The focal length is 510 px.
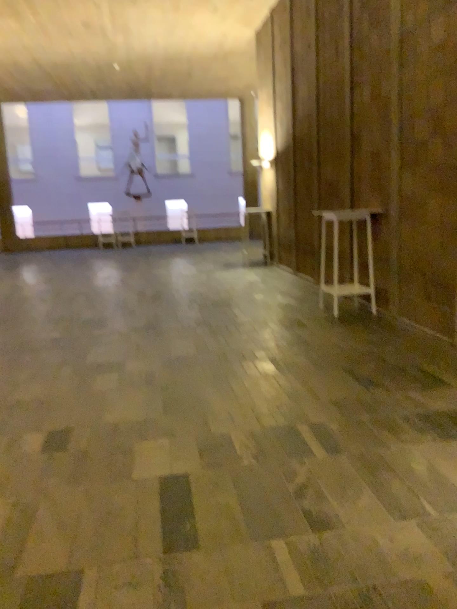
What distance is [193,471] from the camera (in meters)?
2.66

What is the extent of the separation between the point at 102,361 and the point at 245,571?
9.62 ft

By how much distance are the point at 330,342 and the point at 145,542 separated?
3108mm

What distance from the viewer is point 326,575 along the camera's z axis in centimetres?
188

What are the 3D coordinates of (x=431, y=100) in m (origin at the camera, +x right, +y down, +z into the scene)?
(1.84, -1.80, 4.63)

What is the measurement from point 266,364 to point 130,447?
1.66 m

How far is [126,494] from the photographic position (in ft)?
8.09

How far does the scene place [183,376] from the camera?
412 cm

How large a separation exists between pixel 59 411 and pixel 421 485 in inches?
92.7

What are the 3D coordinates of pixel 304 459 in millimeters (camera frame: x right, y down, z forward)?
(413, 864, 2732)

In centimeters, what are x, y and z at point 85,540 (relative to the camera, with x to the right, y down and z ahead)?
(-60, 102, 214)

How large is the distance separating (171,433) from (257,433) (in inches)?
20.6

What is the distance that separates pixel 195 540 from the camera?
83.0 inches

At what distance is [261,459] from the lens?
9.04 feet

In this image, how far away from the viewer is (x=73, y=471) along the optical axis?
2.72 m

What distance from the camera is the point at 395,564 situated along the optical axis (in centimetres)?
191

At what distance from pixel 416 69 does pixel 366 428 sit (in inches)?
135

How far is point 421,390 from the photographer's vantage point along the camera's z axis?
11.8 feet
